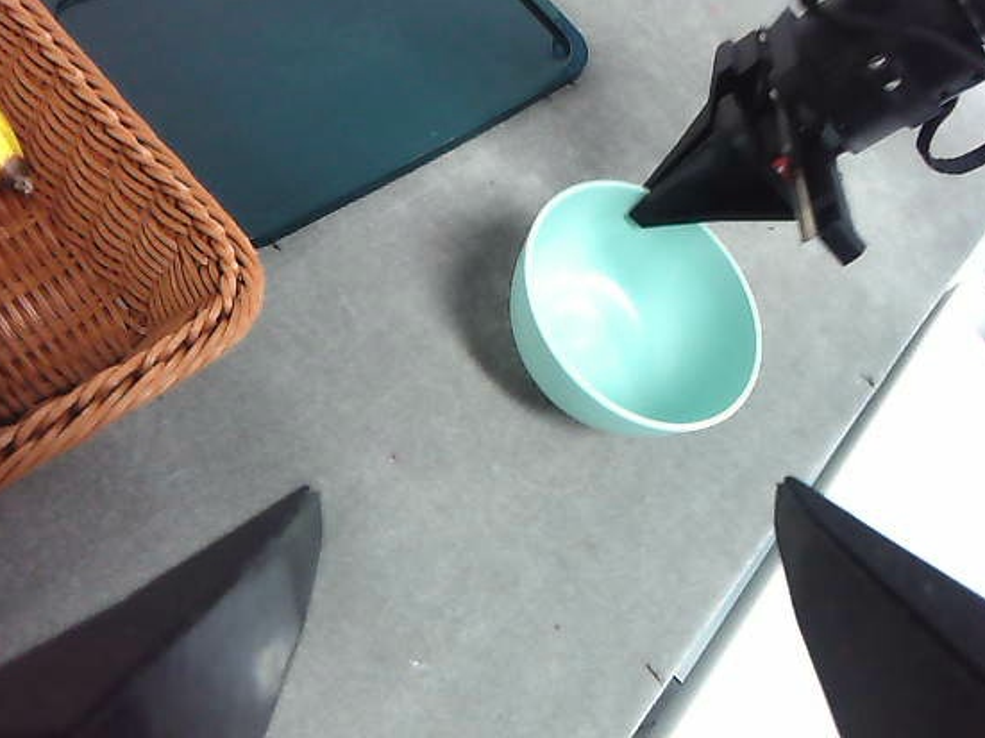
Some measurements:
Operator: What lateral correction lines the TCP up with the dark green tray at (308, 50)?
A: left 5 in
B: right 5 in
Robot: A
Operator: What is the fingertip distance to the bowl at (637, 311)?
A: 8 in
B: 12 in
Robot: B
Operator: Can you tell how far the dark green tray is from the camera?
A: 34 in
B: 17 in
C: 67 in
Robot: B
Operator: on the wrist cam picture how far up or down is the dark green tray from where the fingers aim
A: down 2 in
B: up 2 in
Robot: B
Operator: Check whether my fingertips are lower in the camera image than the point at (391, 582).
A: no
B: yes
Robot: A
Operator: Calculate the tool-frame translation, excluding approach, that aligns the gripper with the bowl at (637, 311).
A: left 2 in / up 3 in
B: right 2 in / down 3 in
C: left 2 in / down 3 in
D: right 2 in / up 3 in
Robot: B
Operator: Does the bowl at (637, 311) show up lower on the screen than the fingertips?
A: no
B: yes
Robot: A
